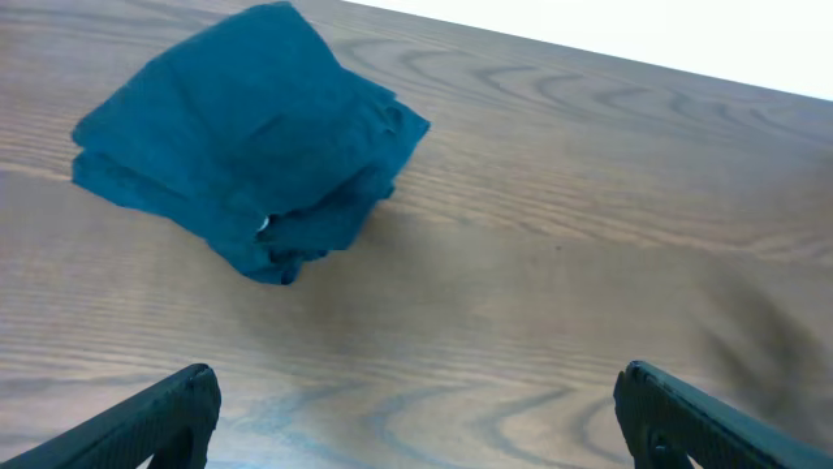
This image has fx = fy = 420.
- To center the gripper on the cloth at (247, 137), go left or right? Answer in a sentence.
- For alignment with the cloth, the direction of travel is left.
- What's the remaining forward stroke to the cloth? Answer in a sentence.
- Looking down the gripper's axis, the fingertips are behind the cloth by 13.2 inches.
